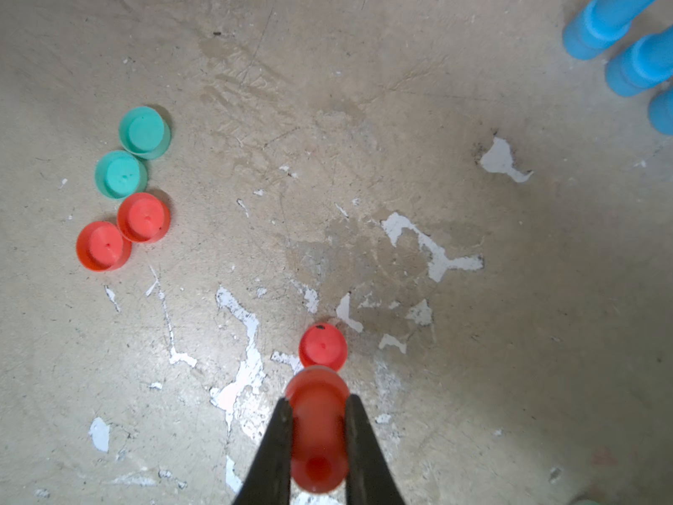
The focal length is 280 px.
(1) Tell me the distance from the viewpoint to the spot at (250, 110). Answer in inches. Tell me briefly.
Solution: The spot at (250, 110) has a depth from the camera of 6.5 inches.
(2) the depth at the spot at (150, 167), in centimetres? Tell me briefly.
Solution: The camera sees the spot at (150, 167) at a depth of 15.8 centimetres.
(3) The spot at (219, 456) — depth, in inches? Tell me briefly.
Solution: The estimated depth of the spot at (219, 456) from the camera is 6.1 inches.
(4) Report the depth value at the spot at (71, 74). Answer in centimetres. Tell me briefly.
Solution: From the viewpoint of this photo, the spot at (71, 74) is 15.7 centimetres away.
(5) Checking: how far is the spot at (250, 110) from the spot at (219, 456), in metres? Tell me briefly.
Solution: Straight-line distance, the spot at (250, 110) to the spot at (219, 456): 0.187 metres.
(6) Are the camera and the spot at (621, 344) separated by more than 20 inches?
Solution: no
